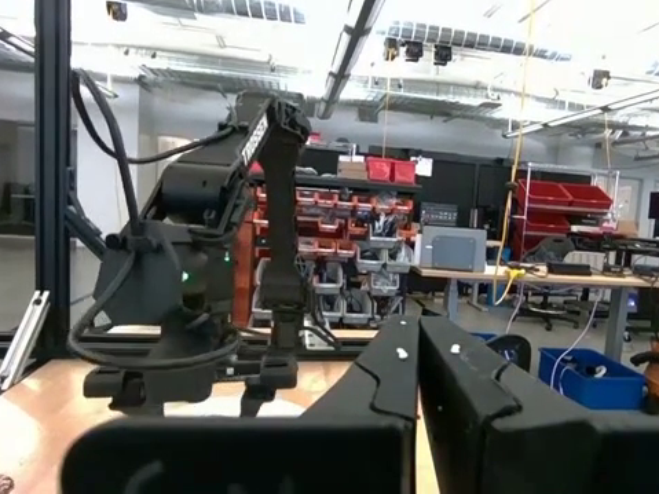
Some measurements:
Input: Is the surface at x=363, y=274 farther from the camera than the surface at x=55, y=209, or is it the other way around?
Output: Out of the surface at x=363, y=274 and the surface at x=55, y=209, the one further from the camera is the surface at x=363, y=274.
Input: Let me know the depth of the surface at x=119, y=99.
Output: The surface at x=119, y=99 is at a depth of 492 centimetres.
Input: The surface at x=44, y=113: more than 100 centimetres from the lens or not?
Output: no
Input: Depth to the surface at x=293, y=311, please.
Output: The surface at x=293, y=311 is at a depth of 75 centimetres.
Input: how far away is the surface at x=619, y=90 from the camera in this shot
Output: From the viewpoint of this photo, the surface at x=619, y=90 is 445 centimetres away.
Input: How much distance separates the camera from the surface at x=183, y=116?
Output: The surface at x=183, y=116 sits 502 centimetres from the camera.
